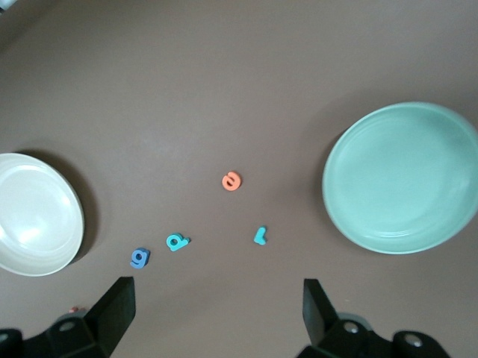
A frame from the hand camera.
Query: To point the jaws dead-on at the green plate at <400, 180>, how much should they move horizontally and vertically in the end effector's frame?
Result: 230 millimetres right, then 32 millimetres up
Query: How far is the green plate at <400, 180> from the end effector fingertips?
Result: 326 millimetres
